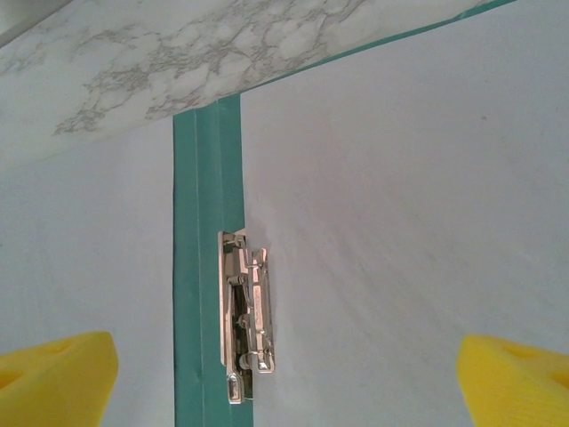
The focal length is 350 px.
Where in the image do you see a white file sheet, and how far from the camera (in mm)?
[399, 222], 191 mm

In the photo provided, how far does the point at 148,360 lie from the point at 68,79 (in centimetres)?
29.4

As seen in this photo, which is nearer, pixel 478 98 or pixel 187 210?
pixel 478 98

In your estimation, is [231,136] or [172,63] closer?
[231,136]

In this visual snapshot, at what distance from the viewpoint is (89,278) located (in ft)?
0.880

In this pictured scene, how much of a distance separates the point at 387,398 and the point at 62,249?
0.270m

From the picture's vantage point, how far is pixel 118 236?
0.879 feet

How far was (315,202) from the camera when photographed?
8.38 inches

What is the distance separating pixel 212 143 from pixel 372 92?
11.6cm

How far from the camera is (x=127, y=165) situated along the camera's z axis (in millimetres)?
285

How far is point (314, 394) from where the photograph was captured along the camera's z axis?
0.184m

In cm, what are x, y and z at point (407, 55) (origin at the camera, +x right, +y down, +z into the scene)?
(7.6, -9.9, 21.5)

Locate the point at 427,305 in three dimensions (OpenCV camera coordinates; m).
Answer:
(0.072, 0.045, 0.175)

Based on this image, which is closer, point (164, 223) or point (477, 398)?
point (477, 398)

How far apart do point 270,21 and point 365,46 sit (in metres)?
0.083

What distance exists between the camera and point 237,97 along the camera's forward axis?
10.16 inches

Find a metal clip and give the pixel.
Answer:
(244, 311)

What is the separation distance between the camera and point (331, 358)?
0.609 feet

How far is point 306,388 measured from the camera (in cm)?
18.7
